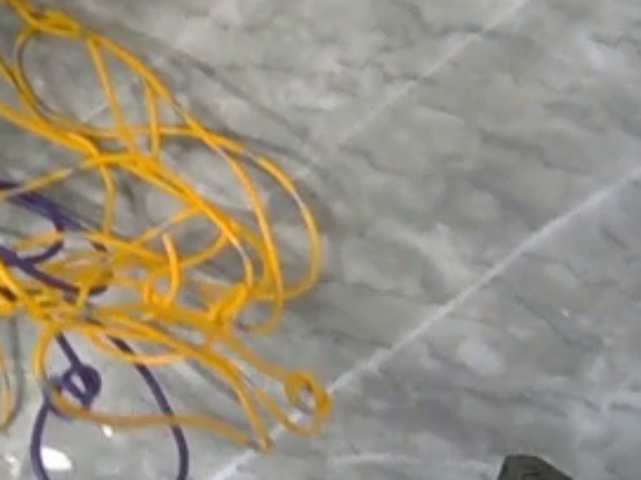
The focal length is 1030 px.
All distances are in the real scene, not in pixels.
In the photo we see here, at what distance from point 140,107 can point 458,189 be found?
0.067 metres

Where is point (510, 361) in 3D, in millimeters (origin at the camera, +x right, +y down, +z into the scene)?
(39, 25, 211)

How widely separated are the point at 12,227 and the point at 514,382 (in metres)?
0.112

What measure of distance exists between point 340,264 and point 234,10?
5.5cm

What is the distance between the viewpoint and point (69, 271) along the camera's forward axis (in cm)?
21.9

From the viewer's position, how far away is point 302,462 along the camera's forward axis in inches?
8.66

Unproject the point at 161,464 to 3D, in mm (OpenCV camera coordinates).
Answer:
(-36, 51, 225)

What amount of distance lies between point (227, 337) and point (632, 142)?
3.55 inches

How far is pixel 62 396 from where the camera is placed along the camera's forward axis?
225mm

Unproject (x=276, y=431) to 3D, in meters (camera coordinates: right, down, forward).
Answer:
(-0.010, 0.042, 0.220)

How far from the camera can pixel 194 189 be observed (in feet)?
0.700

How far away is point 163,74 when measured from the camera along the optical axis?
21.1cm

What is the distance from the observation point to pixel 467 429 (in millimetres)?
214

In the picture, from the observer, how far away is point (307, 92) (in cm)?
20.8

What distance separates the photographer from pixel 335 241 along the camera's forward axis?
0.694 ft

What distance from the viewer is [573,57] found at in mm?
200

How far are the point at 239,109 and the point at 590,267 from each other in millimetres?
77

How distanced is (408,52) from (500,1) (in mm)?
19
